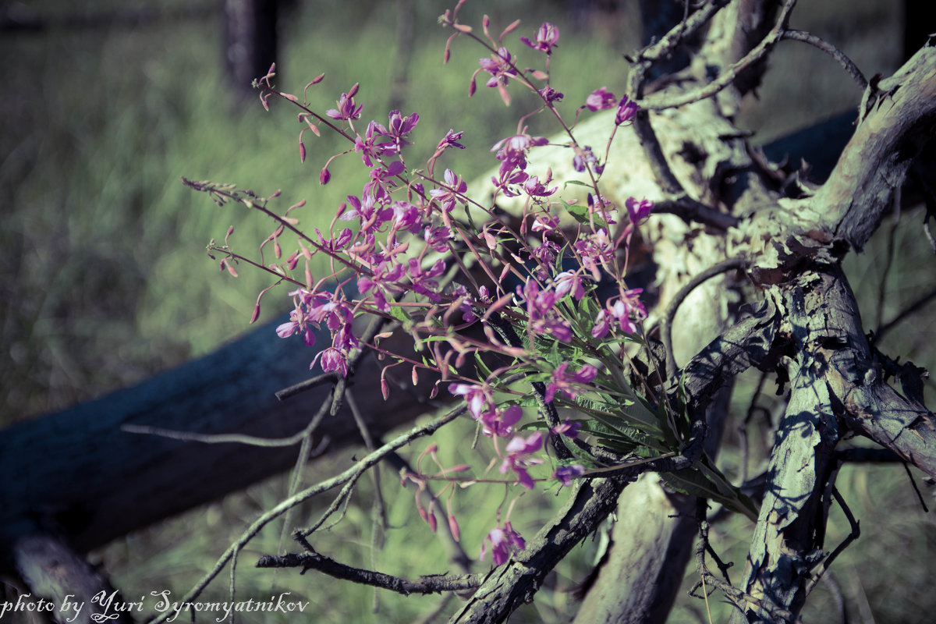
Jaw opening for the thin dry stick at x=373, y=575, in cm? roughly 0.9 cm
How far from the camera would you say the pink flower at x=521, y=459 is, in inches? roughly 12.9 in
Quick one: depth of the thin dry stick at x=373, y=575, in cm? roughly 41.3 cm
